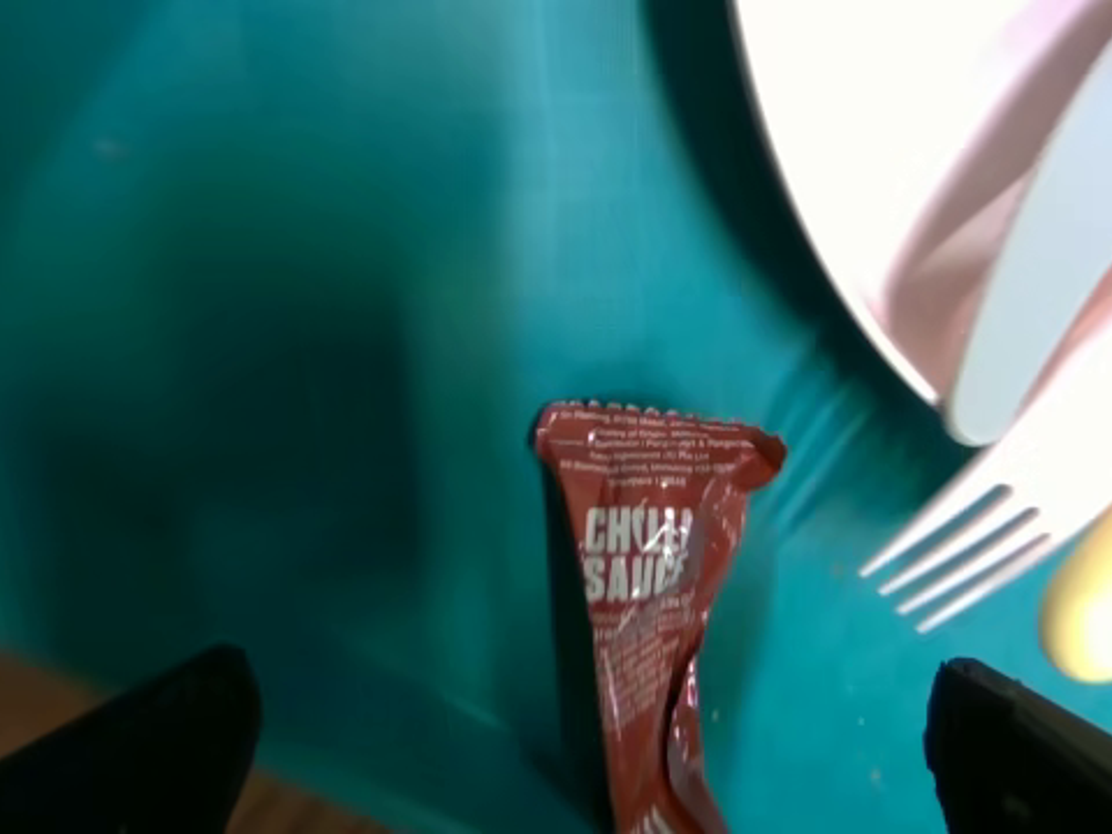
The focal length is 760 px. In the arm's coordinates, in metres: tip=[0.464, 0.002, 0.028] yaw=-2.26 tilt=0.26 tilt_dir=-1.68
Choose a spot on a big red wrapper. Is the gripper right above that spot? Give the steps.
Big red wrapper: at (663, 471)
Going straight down, the gripper lands at: (550, 571)
Offset right in the picture ≈ 0.014 m
Offset up in the picture ≈ 0.021 m
Picture right, in the arm's axes = (cos(yaw), sin(yaw)) = (cos(-2.26), sin(-2.26)) = (-0.636, -0.772)
Picture up, in the arm's axes = (-sin(yaw), cos(yaw)) = (0.772, -0.636)
Move = offset right · picture right + offset up · picture up = 0.014 · (-0.636, -0.772) + 0.021 · (0.772, -0.636) = (0.007, -0.024) m
New position = tip + move = (0.464, 0.002) + (0.007, -0.024) = (0.471, -0.022) m
Length of the move = √(0.007² + (-0.024)²) = 0.025 m
Lined up (within 0.02 m)? 0.025 ≥ 0.02, so no
